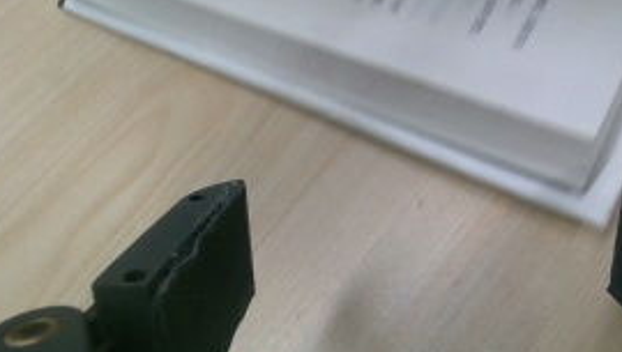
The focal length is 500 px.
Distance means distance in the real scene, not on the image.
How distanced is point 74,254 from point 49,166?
1.39 inches

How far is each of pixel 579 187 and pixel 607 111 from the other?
2.6 cm

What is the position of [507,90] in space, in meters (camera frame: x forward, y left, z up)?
(0.146, -0.061, 0.026)

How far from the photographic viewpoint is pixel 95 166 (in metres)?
0.18

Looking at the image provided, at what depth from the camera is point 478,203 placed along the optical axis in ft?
0.45

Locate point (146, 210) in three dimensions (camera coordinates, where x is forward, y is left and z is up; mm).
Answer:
(166, 51, -11)

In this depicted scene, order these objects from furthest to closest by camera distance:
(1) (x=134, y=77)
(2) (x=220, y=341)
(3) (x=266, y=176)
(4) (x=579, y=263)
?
1. (1) (x=134, y=77)
2. (3) (x=266, y=176)
3. (4) (x=579, y=263)
4. (2) (x=220, y=341)

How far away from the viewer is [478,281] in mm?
128

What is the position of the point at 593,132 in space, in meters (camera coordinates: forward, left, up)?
(0.134, -0.081, 0.013)

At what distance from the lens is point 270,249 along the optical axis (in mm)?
149

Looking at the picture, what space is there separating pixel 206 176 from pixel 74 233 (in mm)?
45

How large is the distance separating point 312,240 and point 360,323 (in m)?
0.03

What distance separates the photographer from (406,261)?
5.35 inches

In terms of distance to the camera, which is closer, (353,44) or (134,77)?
(353,44)

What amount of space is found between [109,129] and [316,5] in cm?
8.4

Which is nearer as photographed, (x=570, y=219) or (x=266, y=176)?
(x=570, y=219)

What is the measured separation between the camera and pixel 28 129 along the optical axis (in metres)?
0.19

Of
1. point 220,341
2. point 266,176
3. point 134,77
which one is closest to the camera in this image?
point 220,341

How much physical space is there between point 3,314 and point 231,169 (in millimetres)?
81

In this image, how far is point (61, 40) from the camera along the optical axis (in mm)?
206

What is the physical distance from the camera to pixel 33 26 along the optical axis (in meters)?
0.21

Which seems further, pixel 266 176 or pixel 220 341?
pixel 266 176

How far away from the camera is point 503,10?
0.517 ft
